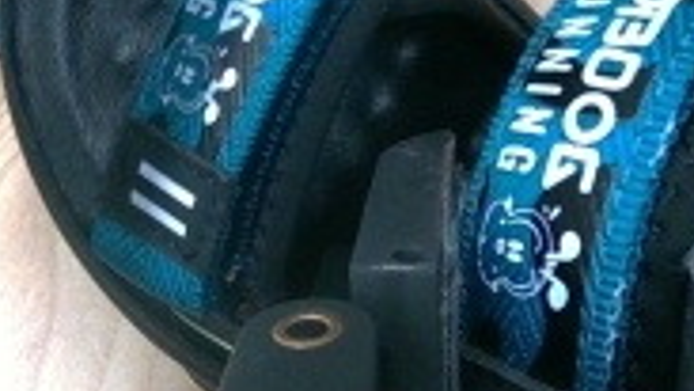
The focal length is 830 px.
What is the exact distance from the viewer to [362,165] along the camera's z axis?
0.124 m

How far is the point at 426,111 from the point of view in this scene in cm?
12.8

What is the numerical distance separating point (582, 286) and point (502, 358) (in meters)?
0.013

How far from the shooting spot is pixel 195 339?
13.1 cm

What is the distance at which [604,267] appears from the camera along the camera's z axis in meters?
0.080

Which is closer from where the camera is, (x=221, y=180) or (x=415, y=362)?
(x=415, y=362)

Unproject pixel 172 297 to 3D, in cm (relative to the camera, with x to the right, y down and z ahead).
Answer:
(-2.2, 1.4, 11.3)

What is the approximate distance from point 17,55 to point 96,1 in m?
0.015

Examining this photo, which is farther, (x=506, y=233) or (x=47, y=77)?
(x=47, y=77)

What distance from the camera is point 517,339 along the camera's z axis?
0.087m

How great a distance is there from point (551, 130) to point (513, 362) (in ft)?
0.084

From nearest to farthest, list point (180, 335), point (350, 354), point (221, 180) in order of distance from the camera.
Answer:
point (350, 354) < point (221, 180) < point (180, 335)

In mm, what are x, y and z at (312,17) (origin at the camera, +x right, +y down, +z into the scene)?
(-4, -22, 105)

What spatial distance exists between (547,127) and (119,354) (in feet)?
0.350

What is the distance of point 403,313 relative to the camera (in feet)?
0.274

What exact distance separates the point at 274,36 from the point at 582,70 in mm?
39

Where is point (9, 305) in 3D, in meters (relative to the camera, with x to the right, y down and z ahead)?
(-0.062, 0.021, 0.166)

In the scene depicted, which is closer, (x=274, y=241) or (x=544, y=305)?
(x=544, y=305)

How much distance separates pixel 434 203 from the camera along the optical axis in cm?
9.5

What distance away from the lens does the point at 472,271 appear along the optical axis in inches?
3.55

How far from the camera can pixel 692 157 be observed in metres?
0.083

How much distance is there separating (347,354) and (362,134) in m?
0.054

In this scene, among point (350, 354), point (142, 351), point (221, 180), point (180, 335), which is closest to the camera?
point (350, 354)
